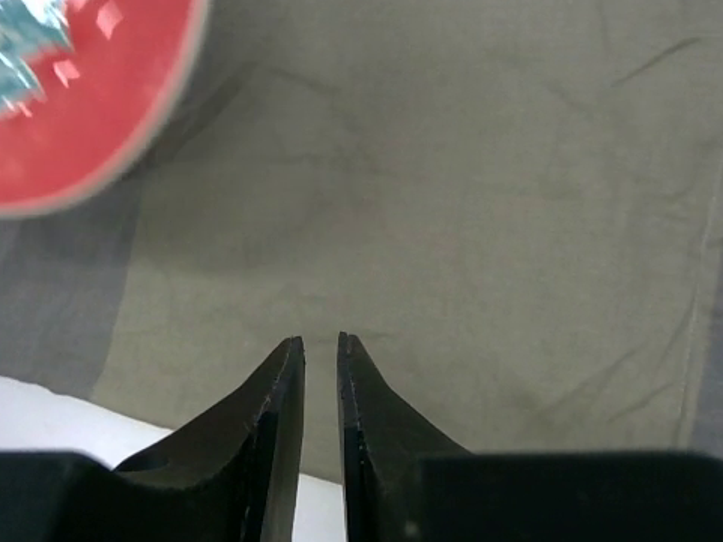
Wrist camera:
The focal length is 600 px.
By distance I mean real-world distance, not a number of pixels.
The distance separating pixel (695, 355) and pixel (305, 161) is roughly 8.4 inches.
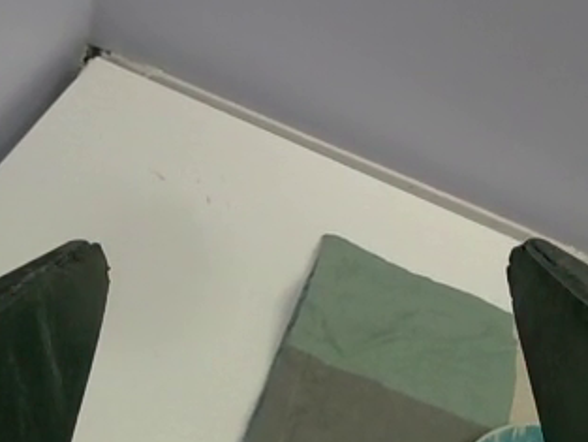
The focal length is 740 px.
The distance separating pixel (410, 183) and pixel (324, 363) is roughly 11.6 inches.
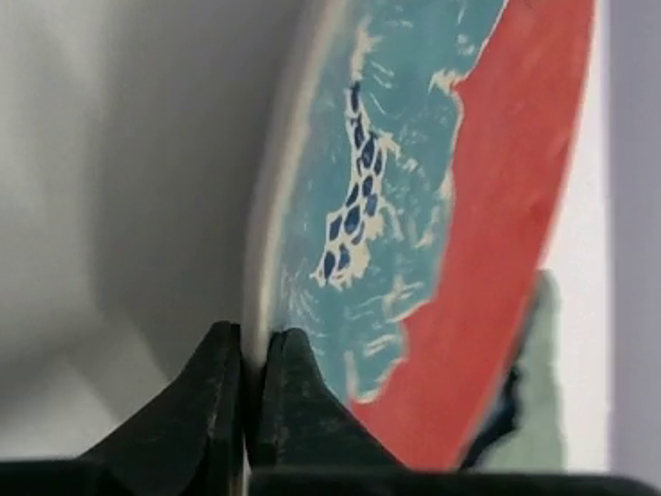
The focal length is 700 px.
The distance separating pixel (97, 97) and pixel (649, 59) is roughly 15.8 inches.
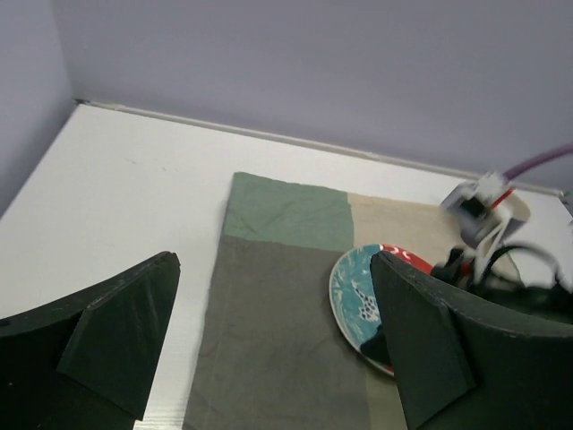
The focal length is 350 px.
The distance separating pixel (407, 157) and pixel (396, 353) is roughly 29.4 inches.
